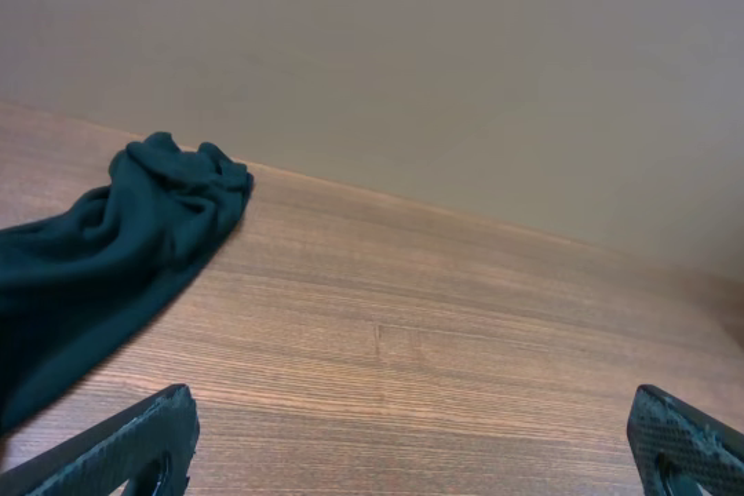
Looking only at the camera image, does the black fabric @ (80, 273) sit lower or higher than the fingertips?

Higher.

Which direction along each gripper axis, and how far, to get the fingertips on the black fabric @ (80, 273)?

21.1 cm left, 6.4 cm down and 17.2 cm forward.

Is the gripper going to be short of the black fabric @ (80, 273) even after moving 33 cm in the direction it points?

No.

